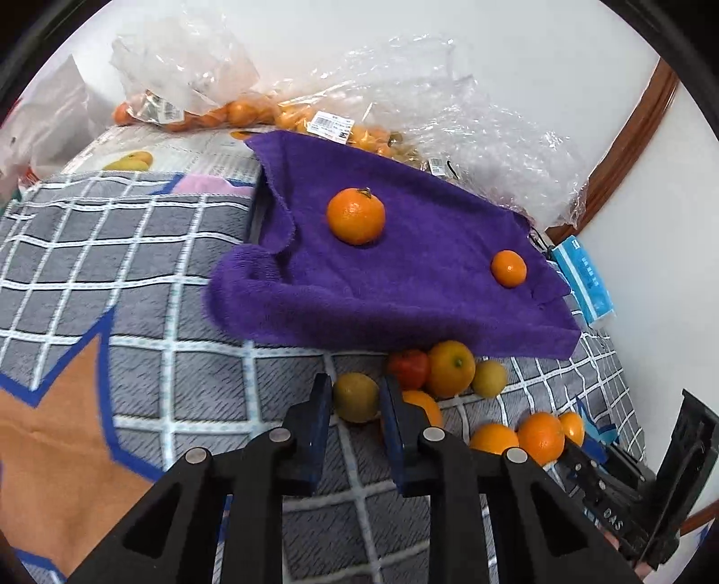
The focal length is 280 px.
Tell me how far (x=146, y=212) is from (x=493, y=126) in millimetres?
426

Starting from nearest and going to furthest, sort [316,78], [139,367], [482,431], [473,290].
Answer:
[139,367] → [482,431] → [473,290] → [316,78]

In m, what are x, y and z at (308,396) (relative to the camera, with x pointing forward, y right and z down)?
(0.130, -0.023, 0.042)

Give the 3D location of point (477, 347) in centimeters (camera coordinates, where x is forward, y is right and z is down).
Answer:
(17.5, 8.4, 2.4)

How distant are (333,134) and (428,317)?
28.9cm

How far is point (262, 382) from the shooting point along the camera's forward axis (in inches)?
4.96

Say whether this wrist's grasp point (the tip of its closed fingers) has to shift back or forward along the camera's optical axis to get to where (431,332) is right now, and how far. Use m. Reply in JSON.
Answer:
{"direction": "forward", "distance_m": 0.020}

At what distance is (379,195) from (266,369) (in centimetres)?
21.8

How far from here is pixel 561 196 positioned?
1.358 feet

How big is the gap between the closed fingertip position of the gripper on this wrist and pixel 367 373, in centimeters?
2.1

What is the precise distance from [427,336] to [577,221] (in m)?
0.568

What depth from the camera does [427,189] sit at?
29.6 centimetres

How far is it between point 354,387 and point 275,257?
81mm

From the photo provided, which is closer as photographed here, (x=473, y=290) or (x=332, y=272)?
(x=332, y=272)

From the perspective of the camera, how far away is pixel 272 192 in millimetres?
170

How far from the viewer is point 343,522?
3.79 inches

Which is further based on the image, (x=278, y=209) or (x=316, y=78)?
(x=316, y=78)

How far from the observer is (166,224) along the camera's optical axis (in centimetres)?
15.1

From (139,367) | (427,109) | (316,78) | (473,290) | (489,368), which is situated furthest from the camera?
(427,109)

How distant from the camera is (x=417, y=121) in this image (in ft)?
1.074

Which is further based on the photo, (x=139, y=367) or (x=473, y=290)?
(x=473, y=290)

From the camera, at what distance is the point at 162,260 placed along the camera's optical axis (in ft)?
0.444

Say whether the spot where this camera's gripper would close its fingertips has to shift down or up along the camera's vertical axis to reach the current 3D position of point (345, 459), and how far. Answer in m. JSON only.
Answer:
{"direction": "down", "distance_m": 0.034}

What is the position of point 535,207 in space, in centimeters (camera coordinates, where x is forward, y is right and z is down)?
(43.4, 35.6, -20.7)

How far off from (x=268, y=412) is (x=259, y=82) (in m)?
0.433

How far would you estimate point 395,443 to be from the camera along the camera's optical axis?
0.079 meters

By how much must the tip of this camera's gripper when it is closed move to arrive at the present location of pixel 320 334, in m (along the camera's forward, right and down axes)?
(0.005, -0.017, -0.023)
